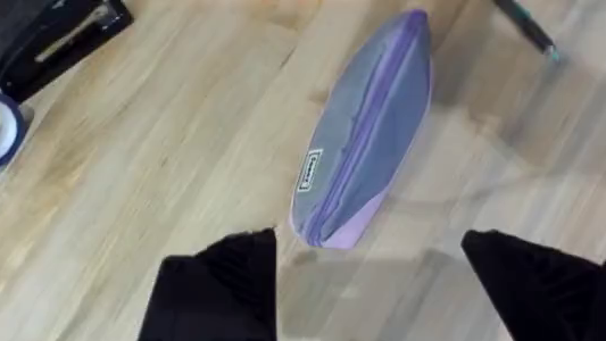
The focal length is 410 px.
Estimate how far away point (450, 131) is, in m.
0.404
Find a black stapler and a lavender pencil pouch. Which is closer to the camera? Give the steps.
Black stapler: pixel (76, 24), depth ~ 47.9 cm
Lavender pencil pouch: pixel (376, 106), depth ~ 32.7 cm
Comparison: 32.7 < 47.9
Closer to the camera: lavender pencil pouch
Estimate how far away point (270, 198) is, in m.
0.426
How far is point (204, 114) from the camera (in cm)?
46.2
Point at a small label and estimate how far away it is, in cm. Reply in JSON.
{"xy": [314, 155], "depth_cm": 36.7}
